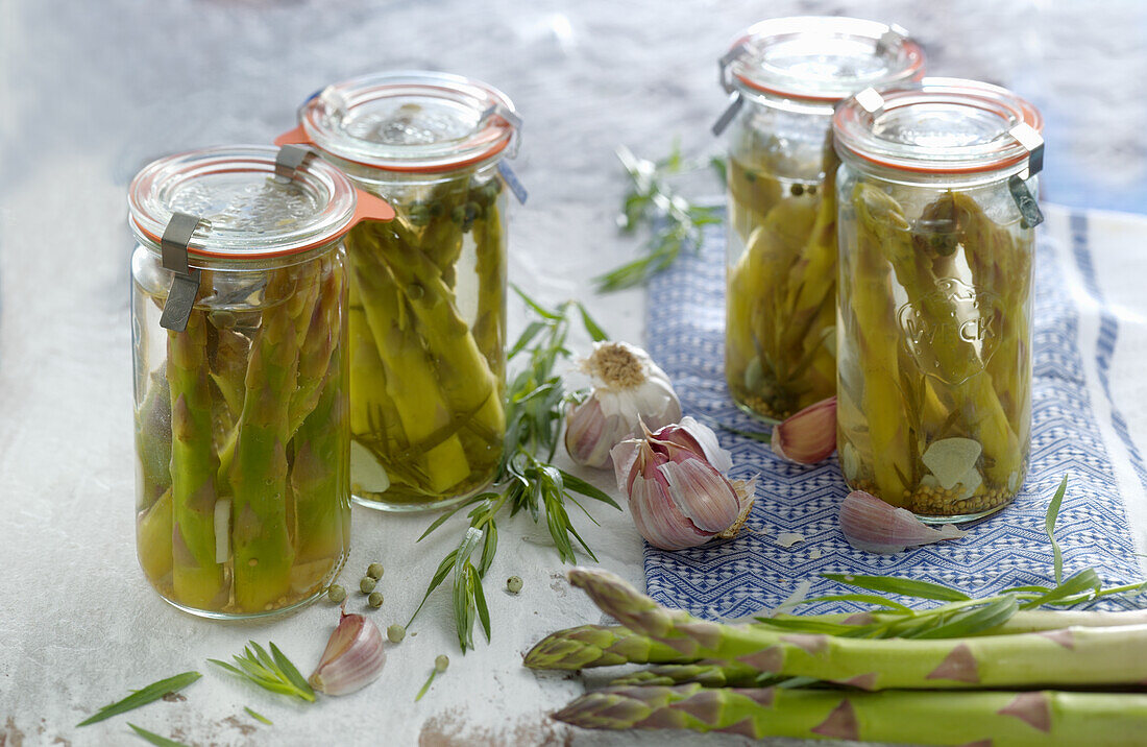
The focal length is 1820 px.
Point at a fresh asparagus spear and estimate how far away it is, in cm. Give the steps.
Position in the image: (598, 648)
Edges: (526, 654), (675, 648)
Size in pixels = √((675 - 526)² + (654 - 648)²) = 149 px
Actual size ≈ 4.4 cm
Depth = focal length · actual size / size in pixels = 1820 · 4.4 / 149 = 53.7 cm
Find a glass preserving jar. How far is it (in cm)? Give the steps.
Position in the image: (242, 377)
Edges: (242, 146), (242, 613)
Size in pixels = 613 - 146 = 467 px
Actual size ≈ 14.0 cm
Depth = focal length · actual size / size in pixels = 1820 · 14.0 / 467 = 54.6 cm
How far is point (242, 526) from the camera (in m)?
0.546
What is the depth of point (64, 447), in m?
0.658
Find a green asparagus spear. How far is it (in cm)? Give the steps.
Position in the image: (267, 451)
Edges: (253, 611), (282, 270)
Size in pixels = √((282 - 253)² + (611 - 270)²) = 342 px
Actual size ≈ 10.2 cm
Depth = focal length · actual size / size in pixels = 1820 · 10.2 / 342 = 54.3 cm
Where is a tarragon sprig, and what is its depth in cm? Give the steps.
Position in the image: (520, 467)
Edges: (466, 650), (572, 302)
Size in pixels = √((572 - 466)² + (650 - 302)²) = 364 px
Actual size ≈ 12.7 cm
Depth = focal length · actual size / size in pixels = 1820 · 12.7 / 364 = 63.5 cm
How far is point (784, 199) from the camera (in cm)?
63.6
